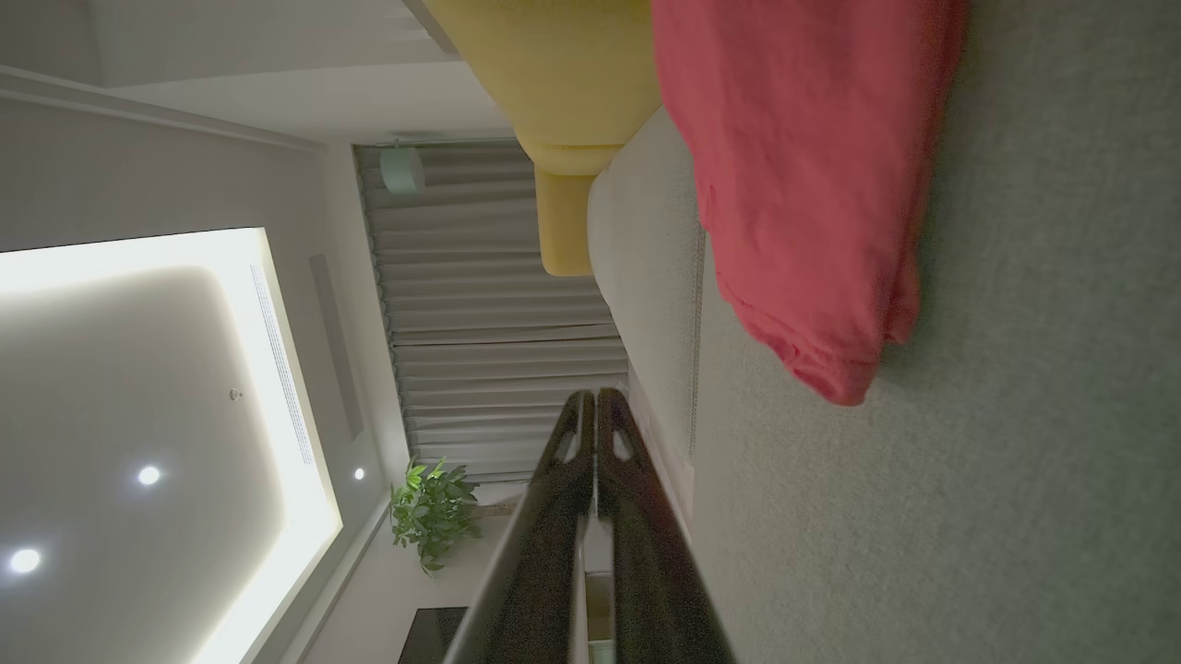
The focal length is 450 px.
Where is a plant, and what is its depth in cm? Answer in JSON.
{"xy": [432, 501], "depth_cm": 343.3}
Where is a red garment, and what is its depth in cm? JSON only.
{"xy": [805, 81], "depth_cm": 15.0}
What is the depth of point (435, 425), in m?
4.131
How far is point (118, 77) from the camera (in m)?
1.511
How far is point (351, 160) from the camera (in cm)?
335.8
